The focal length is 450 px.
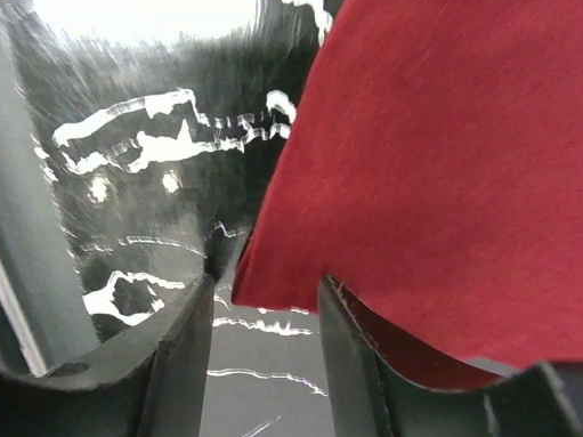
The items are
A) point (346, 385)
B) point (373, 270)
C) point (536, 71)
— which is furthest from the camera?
point (373, 270)

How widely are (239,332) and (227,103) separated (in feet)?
0.283

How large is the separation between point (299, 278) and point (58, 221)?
0.081 metres

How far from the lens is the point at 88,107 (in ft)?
0.403

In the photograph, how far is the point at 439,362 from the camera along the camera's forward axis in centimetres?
7.9

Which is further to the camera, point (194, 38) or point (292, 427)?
point (292, 427)

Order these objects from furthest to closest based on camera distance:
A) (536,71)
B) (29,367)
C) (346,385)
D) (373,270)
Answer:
(29,367)
(373,270)
(536,71)
(346,385)

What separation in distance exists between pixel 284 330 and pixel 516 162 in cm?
9.5

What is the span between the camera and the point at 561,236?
14.4 centimetres

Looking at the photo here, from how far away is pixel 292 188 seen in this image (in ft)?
0.436

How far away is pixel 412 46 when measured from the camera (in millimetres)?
113

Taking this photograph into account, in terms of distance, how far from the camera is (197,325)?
0.115 metres

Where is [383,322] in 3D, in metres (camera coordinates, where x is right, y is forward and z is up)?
(0.021, 0.102, -0.024)

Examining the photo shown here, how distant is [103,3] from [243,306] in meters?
0.103

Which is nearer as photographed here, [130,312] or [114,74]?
[114,74]

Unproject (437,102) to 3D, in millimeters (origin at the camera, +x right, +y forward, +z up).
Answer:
(39, 121, 31)

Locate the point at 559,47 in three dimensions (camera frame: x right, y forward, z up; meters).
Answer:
(0.067, 0.115, 0.043)

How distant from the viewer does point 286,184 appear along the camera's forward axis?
13.2 cm

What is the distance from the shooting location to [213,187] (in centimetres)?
13.6

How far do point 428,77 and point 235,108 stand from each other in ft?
0.169

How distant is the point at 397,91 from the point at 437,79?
0.010m

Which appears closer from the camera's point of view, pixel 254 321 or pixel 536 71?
pixel 536 71

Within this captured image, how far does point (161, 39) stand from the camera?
0.375 ft
